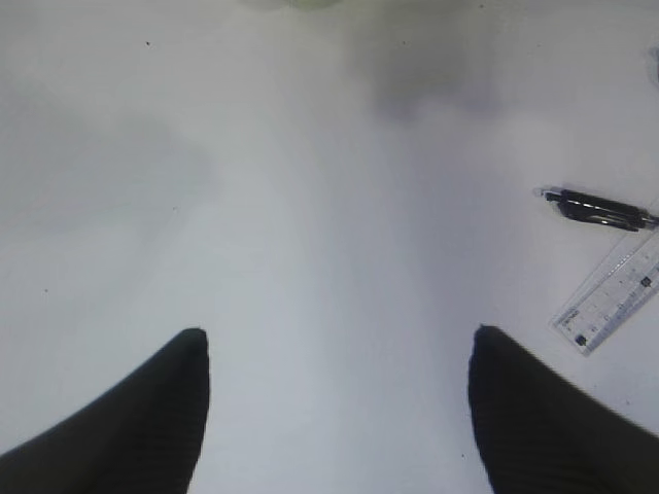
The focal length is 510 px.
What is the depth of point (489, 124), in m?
0.297
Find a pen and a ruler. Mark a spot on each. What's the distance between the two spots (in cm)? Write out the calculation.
Pen: pixel (597, 209), depth ≈ 29.5 cm
Ruler: pixel (617, 298), depth ≈ 30.3 cm
Gap in the image plane ≈ 5.5 cm
Depth gap = 30.3 − 29.5 = 0.8 cm
Total distance = √(gap in the image plane² + depth gap²) = √(5.5² + 0.8²) = 5.6 cm
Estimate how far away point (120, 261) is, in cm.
30.4
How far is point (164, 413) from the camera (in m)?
0.092
